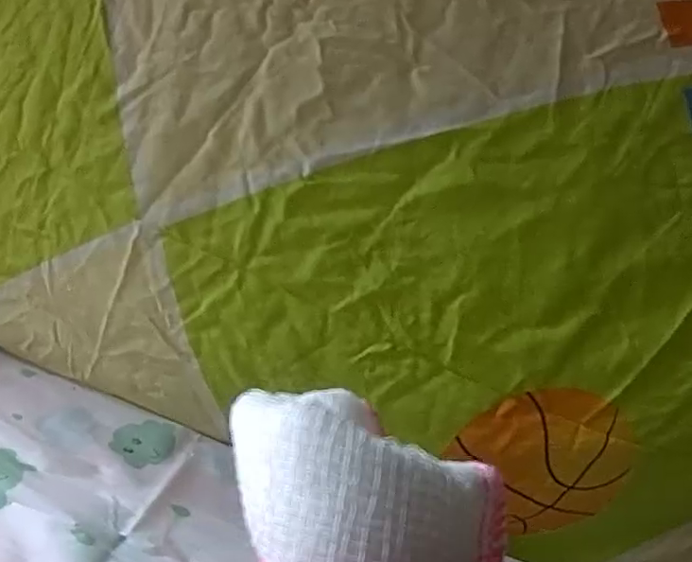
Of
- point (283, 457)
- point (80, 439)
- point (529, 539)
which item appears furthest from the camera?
point (529, 539)

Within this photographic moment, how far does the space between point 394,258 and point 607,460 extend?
0.713 ft

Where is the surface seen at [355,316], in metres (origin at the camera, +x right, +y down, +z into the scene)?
(0.006, 0.023, 0.371)

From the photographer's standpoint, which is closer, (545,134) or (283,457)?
(283,457)

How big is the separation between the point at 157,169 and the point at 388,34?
170mm

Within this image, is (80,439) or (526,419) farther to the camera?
(526,419)

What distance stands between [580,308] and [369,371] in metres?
0.148

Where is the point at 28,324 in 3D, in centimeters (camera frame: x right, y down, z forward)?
(-24.4, 2.2, 39.8)

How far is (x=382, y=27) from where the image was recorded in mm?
347

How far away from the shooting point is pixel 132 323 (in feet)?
1.257

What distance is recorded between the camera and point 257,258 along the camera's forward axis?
1.208 feet

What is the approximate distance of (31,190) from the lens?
37.2cm

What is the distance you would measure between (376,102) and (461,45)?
2.65 inches

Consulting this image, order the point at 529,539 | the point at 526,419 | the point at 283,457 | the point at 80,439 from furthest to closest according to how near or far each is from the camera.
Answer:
the point at 529,539, the point at 526,419, the point at 80,439, the point at 283,457

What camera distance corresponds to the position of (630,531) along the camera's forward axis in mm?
411

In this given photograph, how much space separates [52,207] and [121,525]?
227 millimetres

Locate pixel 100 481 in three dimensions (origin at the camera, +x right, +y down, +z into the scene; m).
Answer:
(-0.150, 0.114, 0.311)

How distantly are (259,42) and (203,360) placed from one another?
21.6 cm

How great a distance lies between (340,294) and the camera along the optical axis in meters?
0.369

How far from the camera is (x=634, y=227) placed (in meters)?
0.356

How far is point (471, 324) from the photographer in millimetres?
367

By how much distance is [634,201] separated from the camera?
1.164 feet

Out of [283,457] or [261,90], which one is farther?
[261,90]
